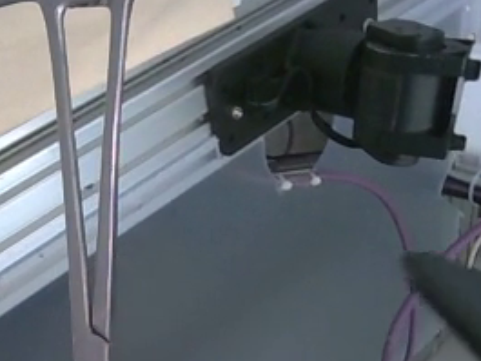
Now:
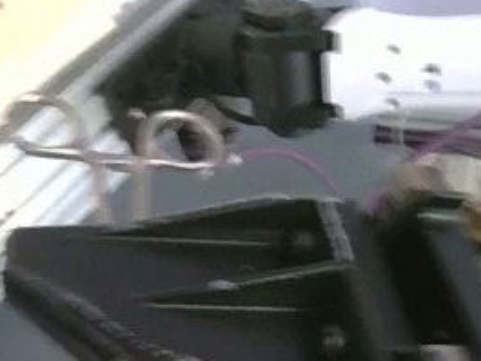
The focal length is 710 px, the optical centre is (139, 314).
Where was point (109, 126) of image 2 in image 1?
[204, 119]
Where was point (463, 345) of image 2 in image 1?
moved
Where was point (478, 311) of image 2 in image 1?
moved
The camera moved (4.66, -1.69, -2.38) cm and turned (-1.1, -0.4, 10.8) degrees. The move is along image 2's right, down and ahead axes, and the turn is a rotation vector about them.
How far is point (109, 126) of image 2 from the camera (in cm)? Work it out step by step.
Match in image 1: (204, 119)
Lens distortion: small
With the camera's turn undone = (204, 119) rotated by (1.1, 0.4, -10.8) degrees = (170, 95)
Parallax in x = 170 − 109 = 61 px
Pixels from centre = 170 − 139 = 31 px
Depth = (focal length × move right − pixels from centre × move ahead) / parallax = (710 × 4.66 − 31 × (-2.38)) / 61 = (3308.6 − (-73.78)) / 61 = 3382.38 / 61 = 55.4 cm
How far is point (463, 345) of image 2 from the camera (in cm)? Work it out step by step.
Match in image 1: it moved, so can't triangulate
Depth by eye ≈ 14.7 cm
